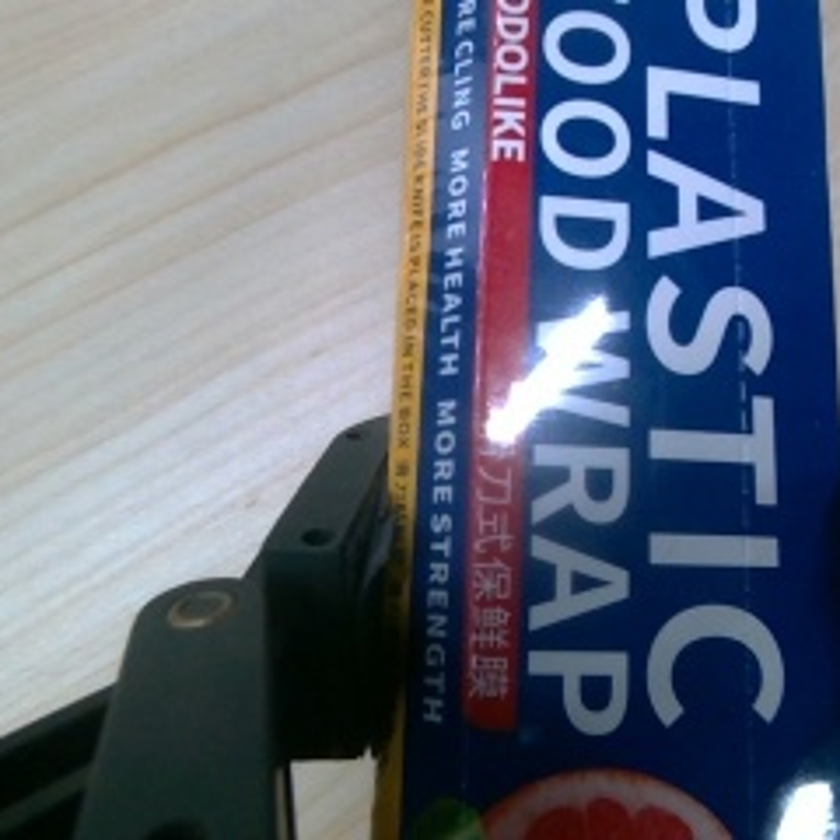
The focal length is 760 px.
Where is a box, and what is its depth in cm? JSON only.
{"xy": [617, 467], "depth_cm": 8.5}
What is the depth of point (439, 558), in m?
0.08
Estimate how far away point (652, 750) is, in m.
0.08
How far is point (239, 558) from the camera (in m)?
0.17
